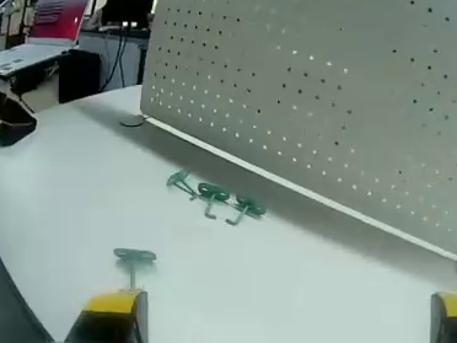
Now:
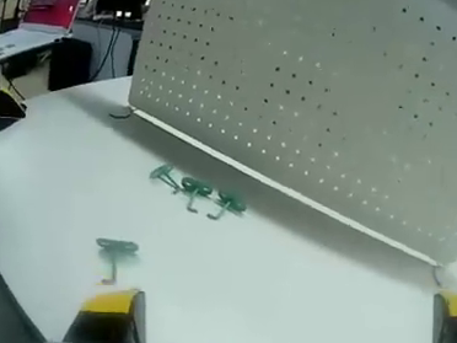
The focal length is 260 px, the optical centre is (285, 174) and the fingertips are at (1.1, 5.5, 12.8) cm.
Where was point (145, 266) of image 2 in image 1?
[163, 274]
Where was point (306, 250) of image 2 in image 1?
[328, 250]
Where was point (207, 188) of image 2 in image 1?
[224, 193]
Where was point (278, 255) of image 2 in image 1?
[299, 257]
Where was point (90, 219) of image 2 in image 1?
[106, 230]
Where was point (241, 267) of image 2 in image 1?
[262, 271]
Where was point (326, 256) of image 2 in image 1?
[345, 256]
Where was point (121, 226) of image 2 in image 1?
[138, 236]
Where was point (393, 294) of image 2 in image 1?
[417, 291]
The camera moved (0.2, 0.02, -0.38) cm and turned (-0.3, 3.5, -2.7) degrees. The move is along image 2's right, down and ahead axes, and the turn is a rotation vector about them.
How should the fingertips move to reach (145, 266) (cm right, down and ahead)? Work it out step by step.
Same point in image 1: (163, 274)
Lens distortion: too large to triangulate
Depth by eye ≈ 21.7 cm
Right of the camera ≈ -13.8 cm
Down from the camera ≈ 9.0 cm
From the fingertips = (right, down, depth) - fingertips = (-13.8, 9.0, 21.7) - (1.1, 5.5, 12.8) = (-14.9, 3.5, 8.9) cm
Between the fingers? no
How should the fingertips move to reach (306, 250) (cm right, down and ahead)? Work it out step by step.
Same point in image 1: (328, 250)
Lens distortion: small
With the camera's turn undone = (328, 250) rotated by (0.3, -3.5, 2.7) degrees = (308, 249)
Disparity in x = 308 - 306 = 2 px, too small to triangulate
Depth by eye ≈ 33.1 cm
Right of the camera ≈ 2.7 cm
Down from the camera ≈ 10.0 cm
From the fingertips = (right, down, depth) - fingertips = (2.7, 10.0, 33.1) - (1.1, 5.5, 12.8) = (1.6, 4.5, 20.3) cm
Between the fingers? no
